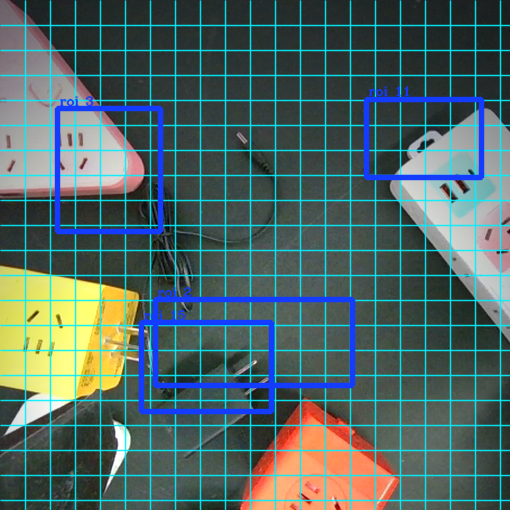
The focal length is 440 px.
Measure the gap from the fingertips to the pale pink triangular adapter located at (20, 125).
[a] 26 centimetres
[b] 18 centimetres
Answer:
a
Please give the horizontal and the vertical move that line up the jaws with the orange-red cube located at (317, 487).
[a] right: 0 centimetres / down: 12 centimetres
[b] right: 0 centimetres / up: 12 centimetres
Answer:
a
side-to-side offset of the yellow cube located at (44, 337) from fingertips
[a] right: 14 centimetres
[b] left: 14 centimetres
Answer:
b
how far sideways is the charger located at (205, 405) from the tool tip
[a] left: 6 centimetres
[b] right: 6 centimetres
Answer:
a
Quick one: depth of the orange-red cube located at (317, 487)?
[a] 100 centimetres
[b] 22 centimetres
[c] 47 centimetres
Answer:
b
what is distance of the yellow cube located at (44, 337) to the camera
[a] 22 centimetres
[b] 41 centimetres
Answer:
a
